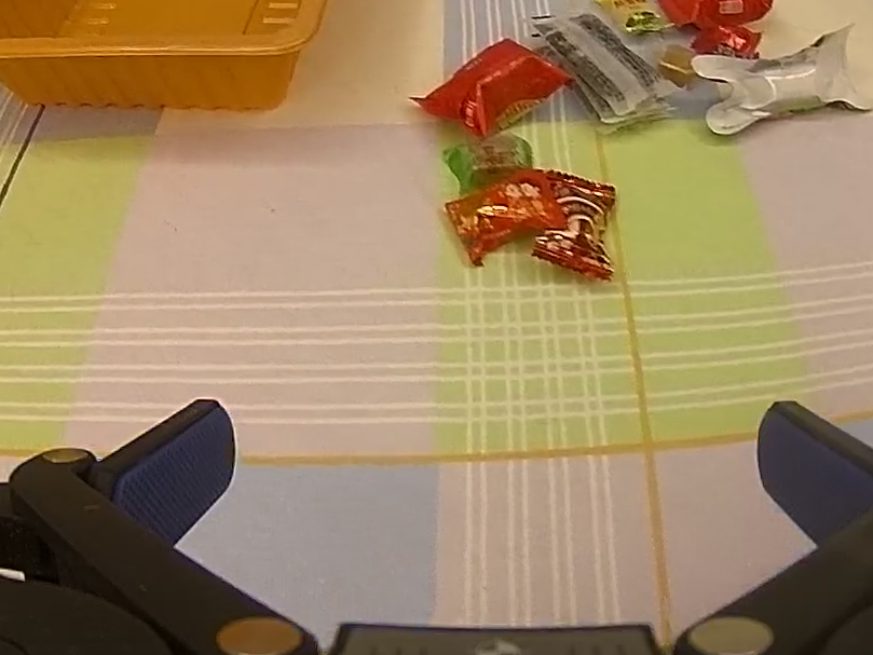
If a laser pointer's dot moved from the red packet near (493, 83) to the silver pouch on a screen displaying this picture, would it travel left or right?
A. left
B. right
B
If a flashlight at the red packet near (493, 83) were aimed straight at the silver pouch, which way across the photo would its beam point, left or right?
A. right
B. left
A
To find the empty orange tray near (130, 76) in a copy of this photo flipped top-to-bottom, should you look on the right or left?
A. left
B. right
A
